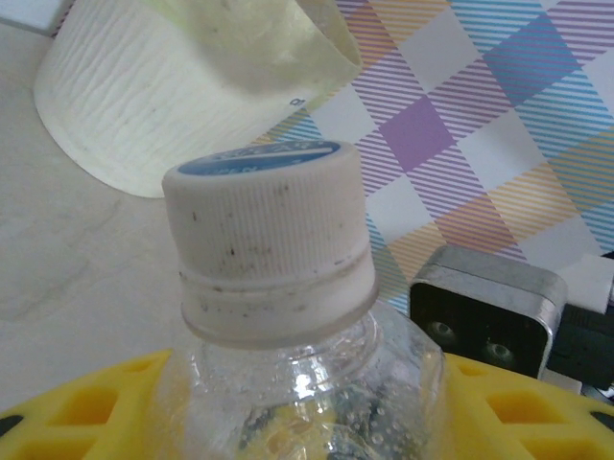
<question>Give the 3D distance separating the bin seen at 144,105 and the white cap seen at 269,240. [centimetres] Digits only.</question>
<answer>35.4</answer>
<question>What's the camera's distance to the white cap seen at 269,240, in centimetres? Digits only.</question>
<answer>5.9</answer>
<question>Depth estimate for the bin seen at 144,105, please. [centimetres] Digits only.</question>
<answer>35.8</answer>
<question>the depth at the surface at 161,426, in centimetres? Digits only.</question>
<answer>6.7</answer>
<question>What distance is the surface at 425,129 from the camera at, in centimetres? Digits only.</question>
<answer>58.5</answer>
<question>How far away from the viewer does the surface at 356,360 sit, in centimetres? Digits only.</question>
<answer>6.4</answer>
